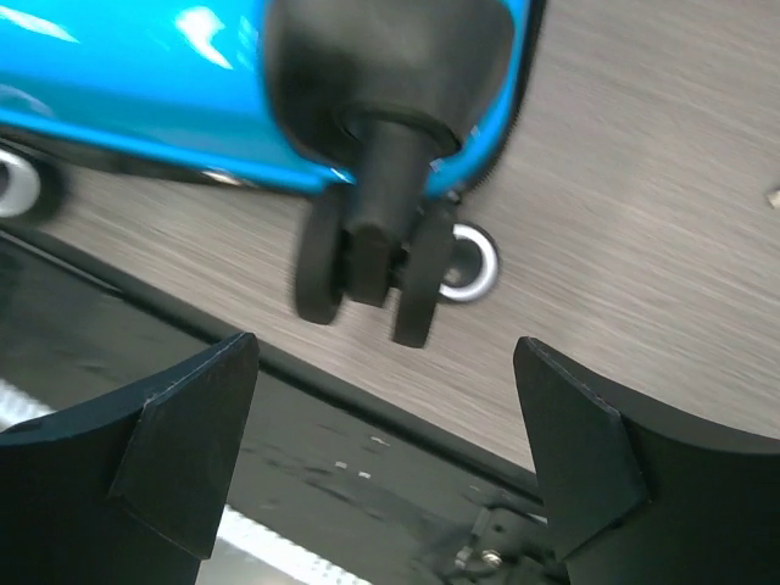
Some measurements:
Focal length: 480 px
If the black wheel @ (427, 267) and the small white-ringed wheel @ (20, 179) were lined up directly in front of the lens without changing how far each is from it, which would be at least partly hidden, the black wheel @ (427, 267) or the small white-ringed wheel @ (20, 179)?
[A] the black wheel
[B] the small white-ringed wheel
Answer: B
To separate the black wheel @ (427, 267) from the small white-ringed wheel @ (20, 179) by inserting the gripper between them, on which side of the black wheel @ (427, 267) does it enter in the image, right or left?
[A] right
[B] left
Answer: B
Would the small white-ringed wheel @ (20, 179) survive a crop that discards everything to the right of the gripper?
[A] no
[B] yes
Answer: B
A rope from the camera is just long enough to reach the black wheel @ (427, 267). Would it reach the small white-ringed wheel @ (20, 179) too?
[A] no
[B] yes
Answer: A
